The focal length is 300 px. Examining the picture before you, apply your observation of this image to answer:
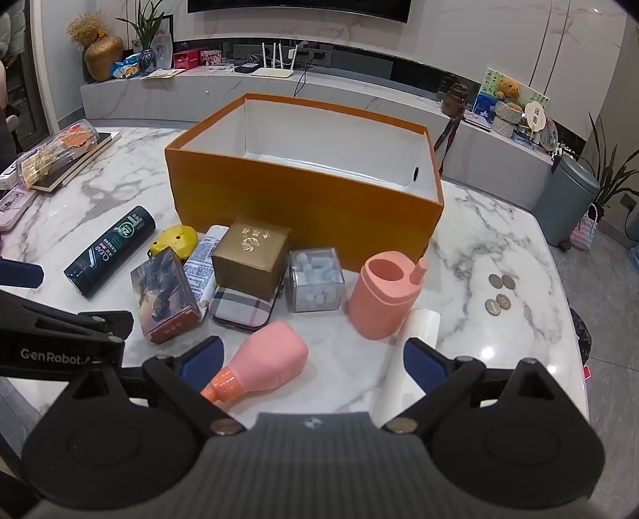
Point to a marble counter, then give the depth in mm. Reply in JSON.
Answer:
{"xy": [360, 100], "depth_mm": 1191}

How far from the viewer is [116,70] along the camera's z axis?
1329 mm

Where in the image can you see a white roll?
[415, 331]

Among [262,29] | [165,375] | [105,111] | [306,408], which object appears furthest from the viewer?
[105,111]

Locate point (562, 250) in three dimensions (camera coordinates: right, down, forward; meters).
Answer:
(1.206, -0.090, 1.087)

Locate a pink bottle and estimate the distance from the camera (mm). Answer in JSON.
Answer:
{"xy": [266, 361], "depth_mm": 215}

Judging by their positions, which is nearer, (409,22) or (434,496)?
(434,496)

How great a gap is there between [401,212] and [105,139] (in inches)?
24.21

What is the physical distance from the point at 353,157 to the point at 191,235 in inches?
10.71

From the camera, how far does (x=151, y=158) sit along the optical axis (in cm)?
46.9

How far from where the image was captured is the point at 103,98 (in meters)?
1.45

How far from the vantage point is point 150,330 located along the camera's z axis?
236mm

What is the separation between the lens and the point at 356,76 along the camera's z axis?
1.34 metres

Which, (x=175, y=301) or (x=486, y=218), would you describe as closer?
(x=175, y=301)

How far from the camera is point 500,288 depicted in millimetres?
345

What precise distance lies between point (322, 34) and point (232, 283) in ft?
4.99

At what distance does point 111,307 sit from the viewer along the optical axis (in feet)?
0.89

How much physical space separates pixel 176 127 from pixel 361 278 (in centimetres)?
166.0

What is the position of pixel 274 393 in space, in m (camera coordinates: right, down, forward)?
(-0.034, 0.106, 0.240)

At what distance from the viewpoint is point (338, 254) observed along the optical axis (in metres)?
0.32
